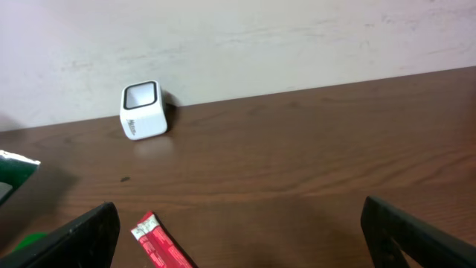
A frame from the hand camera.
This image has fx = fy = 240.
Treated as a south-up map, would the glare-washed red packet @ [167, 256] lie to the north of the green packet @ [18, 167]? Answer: Yes
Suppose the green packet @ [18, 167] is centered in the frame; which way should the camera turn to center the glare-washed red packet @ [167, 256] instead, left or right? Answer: Right
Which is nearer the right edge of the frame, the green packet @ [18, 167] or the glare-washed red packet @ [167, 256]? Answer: The glare-washed red packet
